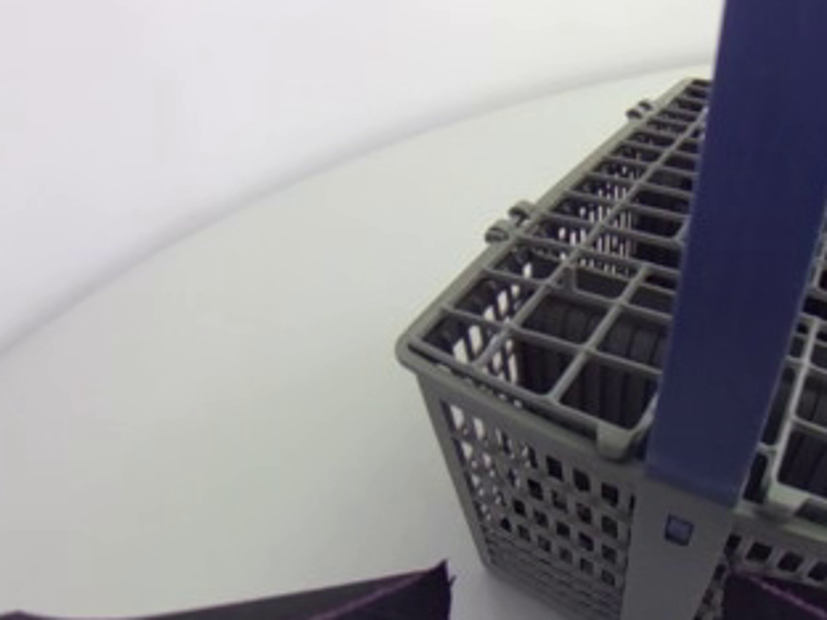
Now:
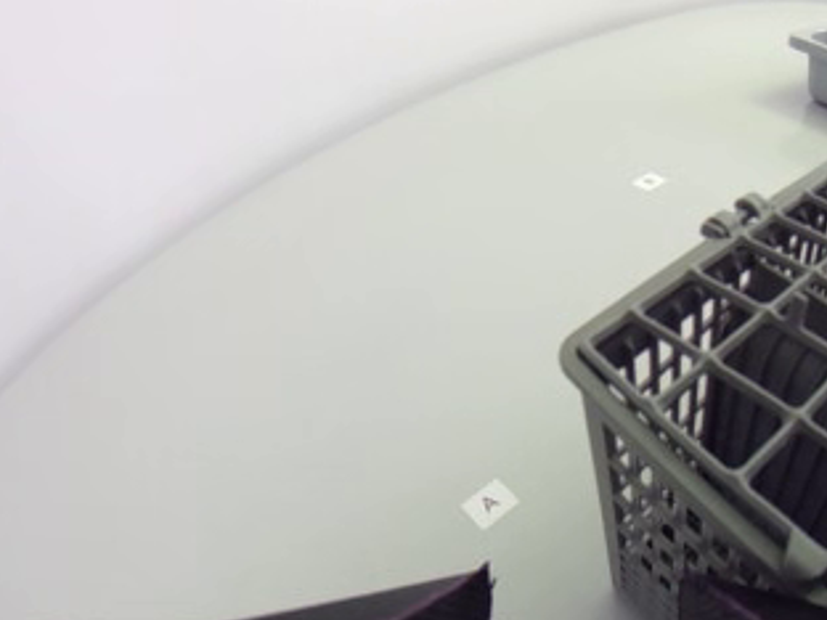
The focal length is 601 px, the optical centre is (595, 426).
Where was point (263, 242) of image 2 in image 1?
[370, 208]
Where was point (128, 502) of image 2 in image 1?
[222, 427]
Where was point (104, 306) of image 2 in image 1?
[193, 243]
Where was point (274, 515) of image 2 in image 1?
[387, 454]
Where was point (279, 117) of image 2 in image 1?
[388, 95]
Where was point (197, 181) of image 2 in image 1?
[301, 141]
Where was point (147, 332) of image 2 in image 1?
[244, 273]
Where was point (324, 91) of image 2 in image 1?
[433, 78]
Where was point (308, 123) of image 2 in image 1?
[414, 105]
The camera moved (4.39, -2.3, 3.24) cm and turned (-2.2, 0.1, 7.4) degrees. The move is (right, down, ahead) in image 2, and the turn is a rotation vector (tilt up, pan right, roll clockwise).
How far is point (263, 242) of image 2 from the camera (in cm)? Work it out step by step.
In image 1: (370, 208)
Lens distortion: too large to triangulate
Depth by eye ≈ 35.3 cm
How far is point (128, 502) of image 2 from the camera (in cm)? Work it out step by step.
In image 1: (222, 427)
Lens distortion: too large to triangulate
Depth by eye ≈ 23.5 cm
